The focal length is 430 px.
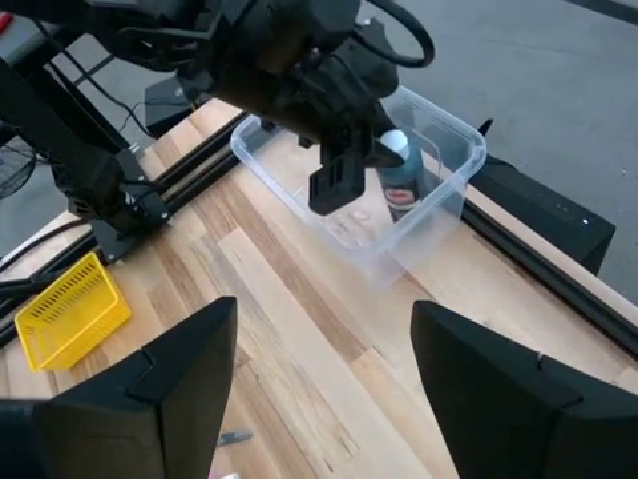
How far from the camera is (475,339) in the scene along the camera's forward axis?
8.3cm

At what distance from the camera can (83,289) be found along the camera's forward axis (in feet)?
2.131

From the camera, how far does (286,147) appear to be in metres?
0.705

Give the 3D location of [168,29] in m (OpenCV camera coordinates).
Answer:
(-0.103, -0.143, 0.287)

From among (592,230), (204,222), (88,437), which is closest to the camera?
(88,437)

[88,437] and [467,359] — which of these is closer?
[88,437]

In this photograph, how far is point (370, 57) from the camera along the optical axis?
34.1 cm

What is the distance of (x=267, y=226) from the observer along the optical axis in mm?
639

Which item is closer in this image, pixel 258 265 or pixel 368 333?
pixel 368 333

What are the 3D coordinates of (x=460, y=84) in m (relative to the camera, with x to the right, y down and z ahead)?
(0.577, -0.636, 1.822)

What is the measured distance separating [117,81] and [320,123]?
242.9cm

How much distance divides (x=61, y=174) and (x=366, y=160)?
0.412m

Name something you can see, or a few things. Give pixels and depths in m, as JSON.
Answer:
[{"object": "bottle", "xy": [394, 173], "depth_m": 0.455}]

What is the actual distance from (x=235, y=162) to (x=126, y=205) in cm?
18.8

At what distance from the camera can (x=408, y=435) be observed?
46.2 cm

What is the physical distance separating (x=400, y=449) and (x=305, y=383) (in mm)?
126

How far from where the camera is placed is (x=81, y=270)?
0.632 meters

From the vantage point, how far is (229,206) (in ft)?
2.222
